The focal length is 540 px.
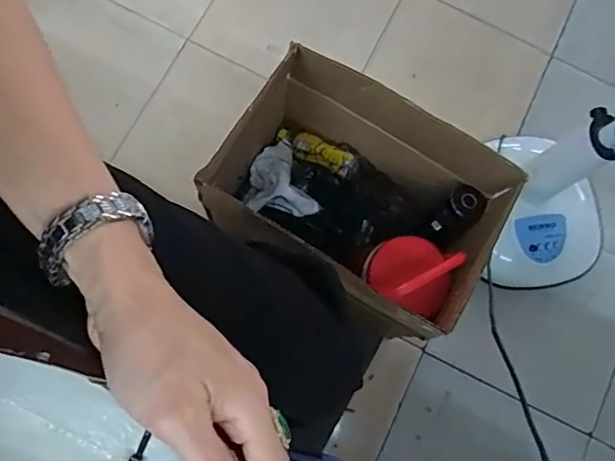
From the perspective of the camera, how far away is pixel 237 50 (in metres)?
1.30

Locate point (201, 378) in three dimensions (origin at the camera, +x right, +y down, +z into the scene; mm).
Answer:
(-45, 63, 229)

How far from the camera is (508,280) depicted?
119.0 centimetres

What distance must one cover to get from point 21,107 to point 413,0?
1.29 metres

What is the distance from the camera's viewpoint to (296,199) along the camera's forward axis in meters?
1.08

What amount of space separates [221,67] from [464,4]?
2.091 ft

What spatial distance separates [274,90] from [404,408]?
0.72m

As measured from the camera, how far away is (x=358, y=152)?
1.14 metres

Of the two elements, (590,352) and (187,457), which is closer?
(187,457)

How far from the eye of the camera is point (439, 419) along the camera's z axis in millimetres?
1149

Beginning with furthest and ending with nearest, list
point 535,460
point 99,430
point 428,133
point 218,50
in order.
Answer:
point 218,50
point 535,460
point 428,133
point 99,430

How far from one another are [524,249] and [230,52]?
2.702ft

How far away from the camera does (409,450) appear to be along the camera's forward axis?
1128 mm

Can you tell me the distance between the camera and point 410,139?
980 mm

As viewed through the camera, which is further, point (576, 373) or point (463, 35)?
point (463, 35)

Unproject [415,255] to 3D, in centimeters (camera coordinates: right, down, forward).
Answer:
(18.9, 4.3, 94.1)

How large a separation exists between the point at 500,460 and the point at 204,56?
3.711 ft

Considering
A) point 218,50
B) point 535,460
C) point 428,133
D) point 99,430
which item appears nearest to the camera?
point 99,430

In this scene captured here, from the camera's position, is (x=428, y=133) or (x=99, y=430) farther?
(x=428, y=133)

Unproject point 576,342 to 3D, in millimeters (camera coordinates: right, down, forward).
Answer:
(595, 247, 1191)

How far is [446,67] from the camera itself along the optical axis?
1335 mm

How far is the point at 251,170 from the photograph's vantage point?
1135mm

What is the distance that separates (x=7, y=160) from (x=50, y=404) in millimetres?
116
